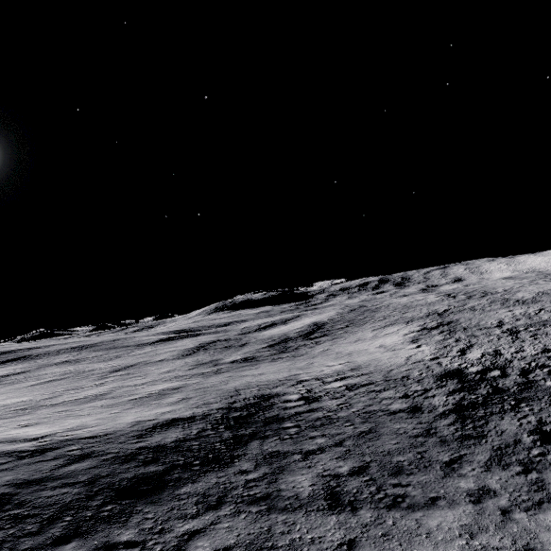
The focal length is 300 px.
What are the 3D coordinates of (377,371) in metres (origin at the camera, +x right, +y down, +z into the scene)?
(7.84, 7.46, 23.21)

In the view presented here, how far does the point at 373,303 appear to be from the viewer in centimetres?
7302

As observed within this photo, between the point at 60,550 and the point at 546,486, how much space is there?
1386cm

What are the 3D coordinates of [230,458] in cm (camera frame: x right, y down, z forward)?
(-181, 740, 1228)

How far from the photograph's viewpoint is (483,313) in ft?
131

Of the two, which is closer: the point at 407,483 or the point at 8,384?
the point at 407,483

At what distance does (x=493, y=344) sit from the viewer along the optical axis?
25779mm

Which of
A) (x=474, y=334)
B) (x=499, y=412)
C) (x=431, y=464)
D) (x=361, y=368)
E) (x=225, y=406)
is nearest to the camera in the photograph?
(x=431, y=464)

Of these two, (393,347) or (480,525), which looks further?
(393,347)

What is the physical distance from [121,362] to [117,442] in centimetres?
3319

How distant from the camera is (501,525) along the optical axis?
809cm

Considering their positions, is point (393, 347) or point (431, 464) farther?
point (393, 347)

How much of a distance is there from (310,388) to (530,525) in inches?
537

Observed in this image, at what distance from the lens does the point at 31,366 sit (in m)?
52.3

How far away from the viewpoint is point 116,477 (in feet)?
36.5

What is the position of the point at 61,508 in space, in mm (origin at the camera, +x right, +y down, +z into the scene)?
(-6471, 7105, 9350)

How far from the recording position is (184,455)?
41.8 ft

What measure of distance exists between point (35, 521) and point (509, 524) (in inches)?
516

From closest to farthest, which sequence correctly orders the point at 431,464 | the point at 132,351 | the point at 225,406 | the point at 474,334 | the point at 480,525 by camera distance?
the point at 480,525, the point at 431,464, the point at 225,406, the point at 474,334, the point at 132,351

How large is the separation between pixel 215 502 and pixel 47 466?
739cm

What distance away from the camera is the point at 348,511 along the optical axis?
8.94 metres

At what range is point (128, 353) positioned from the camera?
5224 centimetres

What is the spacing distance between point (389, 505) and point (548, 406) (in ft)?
35.9
